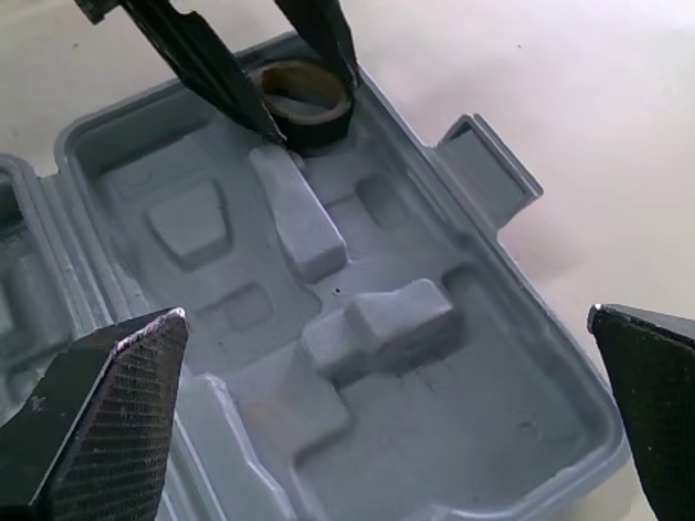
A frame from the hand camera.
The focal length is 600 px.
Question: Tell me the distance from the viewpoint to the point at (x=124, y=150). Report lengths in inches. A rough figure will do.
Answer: 9 in or so.

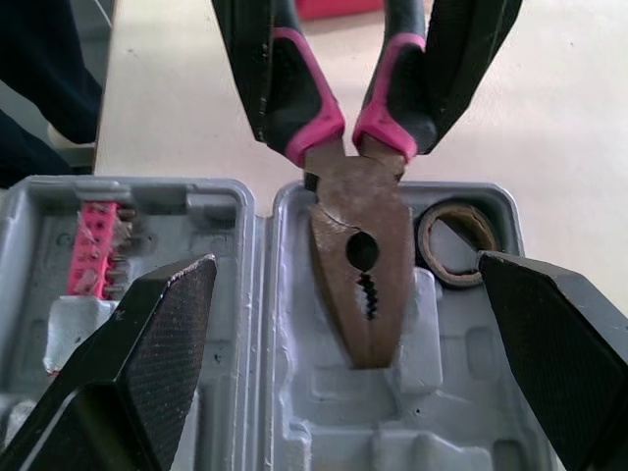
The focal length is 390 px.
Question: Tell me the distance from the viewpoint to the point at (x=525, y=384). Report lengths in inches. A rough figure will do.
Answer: 3 in or so.

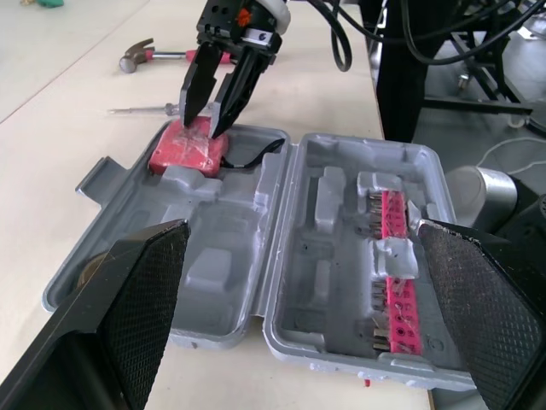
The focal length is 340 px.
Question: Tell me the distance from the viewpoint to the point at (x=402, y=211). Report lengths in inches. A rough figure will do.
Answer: 10 in or so.

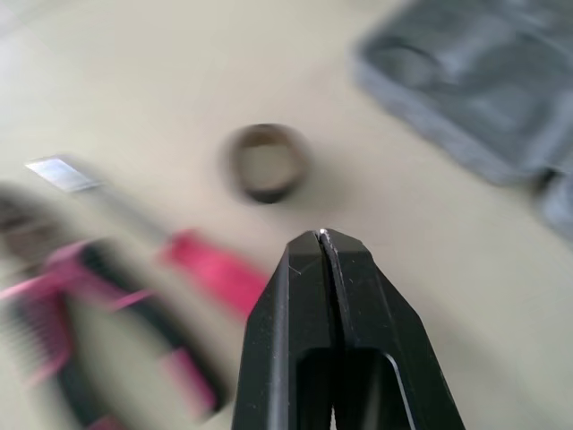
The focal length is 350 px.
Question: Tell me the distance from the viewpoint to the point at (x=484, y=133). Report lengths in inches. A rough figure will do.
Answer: 8 in or so.

